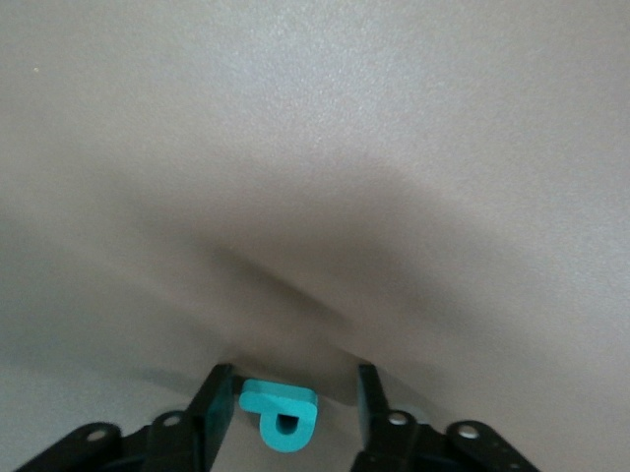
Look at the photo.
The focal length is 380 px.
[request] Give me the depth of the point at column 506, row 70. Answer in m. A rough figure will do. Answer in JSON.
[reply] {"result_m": 0.12}
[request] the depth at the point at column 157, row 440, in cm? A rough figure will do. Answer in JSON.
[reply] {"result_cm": 10}
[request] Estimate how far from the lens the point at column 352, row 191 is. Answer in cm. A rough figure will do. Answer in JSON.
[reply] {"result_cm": 13}
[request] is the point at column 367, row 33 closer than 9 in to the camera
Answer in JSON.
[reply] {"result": true}
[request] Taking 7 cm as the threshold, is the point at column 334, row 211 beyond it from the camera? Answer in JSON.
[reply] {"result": true}
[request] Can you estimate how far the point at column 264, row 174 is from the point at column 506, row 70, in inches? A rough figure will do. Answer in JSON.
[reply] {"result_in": 3}
